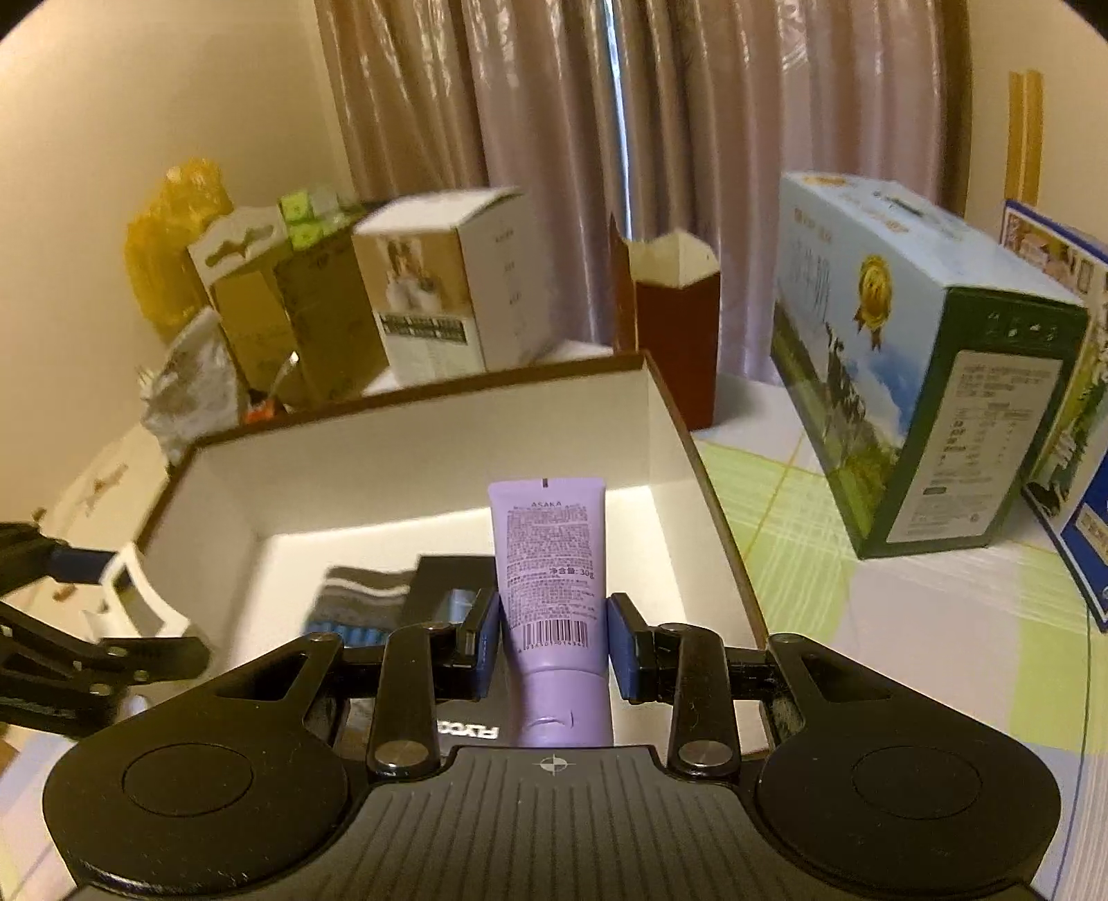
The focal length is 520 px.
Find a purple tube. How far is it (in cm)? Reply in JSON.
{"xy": [548, 524], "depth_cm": 14.2}
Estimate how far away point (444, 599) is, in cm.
28.8
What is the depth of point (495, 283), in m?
0.46
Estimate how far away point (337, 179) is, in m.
1.56
